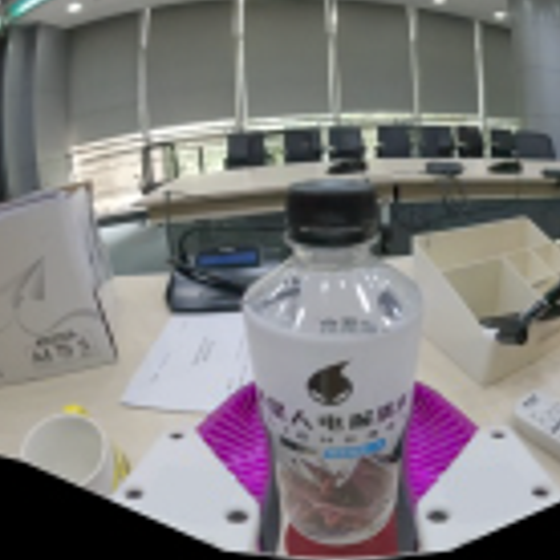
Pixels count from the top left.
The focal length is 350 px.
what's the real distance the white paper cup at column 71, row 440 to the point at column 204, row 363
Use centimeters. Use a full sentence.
The point at column 204, row 363 lies at a distance from the white paper cup at column 71, row 440 of about 21.7 cm.
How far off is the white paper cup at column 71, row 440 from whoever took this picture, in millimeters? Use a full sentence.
In camera coordinates, the white paper cup at column 71, row 440 has a depth of 219 mm.
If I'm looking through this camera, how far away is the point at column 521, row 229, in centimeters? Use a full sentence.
Along the camera's viewing axis, the point at column 521, row 229 is 43.6 cm out.
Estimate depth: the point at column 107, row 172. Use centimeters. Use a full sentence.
From where the picture was taken, the point at column 107, row 172 is about 458.3 cm away.
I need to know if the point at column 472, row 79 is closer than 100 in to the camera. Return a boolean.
False
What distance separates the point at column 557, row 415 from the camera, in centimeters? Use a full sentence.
Along the camera's viewing axis, the point at column 557, row 415 is 22.2 cm out.
